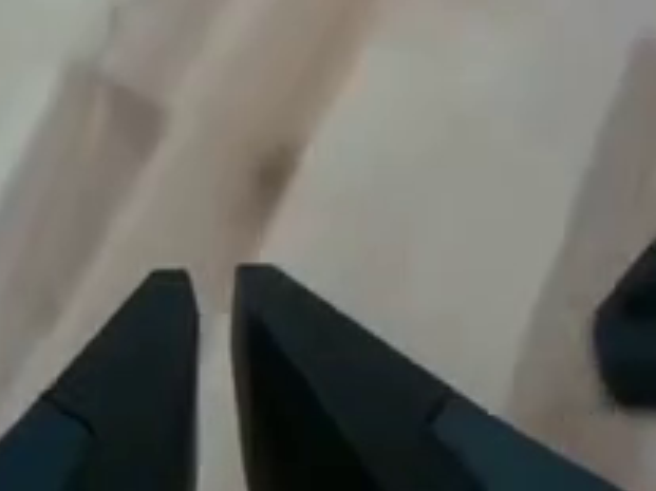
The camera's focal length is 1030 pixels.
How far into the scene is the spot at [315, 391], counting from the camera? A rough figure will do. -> 8 cm
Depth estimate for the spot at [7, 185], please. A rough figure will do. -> 30 cm
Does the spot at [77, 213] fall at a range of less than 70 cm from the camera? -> Yes
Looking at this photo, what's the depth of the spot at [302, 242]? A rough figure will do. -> 33 cm
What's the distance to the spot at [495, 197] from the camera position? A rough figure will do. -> 36 cm
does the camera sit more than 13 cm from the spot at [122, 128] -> Yes
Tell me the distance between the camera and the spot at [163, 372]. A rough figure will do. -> 8 cm
